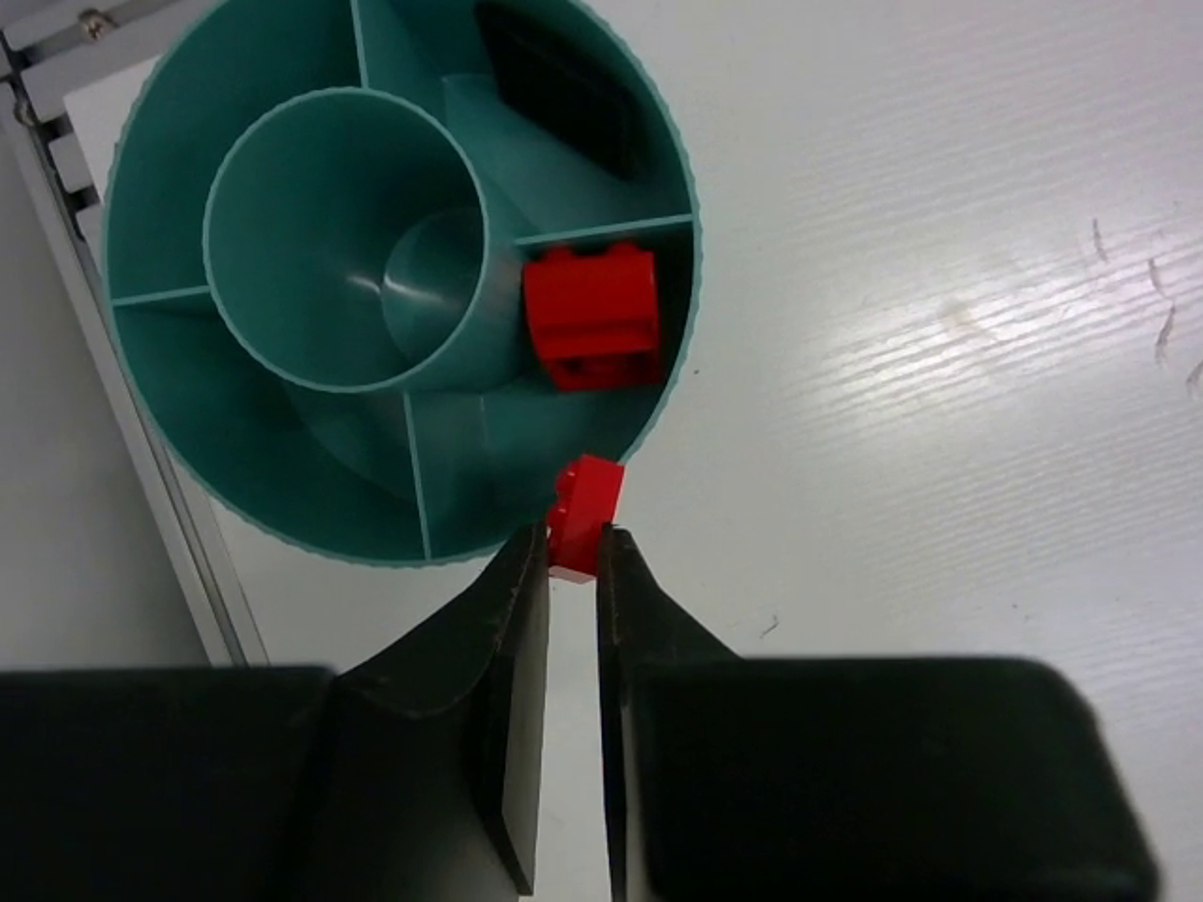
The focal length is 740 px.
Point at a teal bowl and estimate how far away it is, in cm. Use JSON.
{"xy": [226, 423], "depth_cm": 20.5}
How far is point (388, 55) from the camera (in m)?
0.185
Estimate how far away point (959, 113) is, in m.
0.247
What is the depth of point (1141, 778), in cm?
26.1
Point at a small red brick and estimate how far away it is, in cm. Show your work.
Location: (585, 508)
Opposite edges: (566, 577), (596, 456)
Size in the image = sqrt((596 - 566)**2 + (577 - 456)**2) = 125 px
True size ~ 2.4 cm
Distance from the camera = focal length * true size / size in the image = 740 * 2.4 / 125 = 14.2 cm
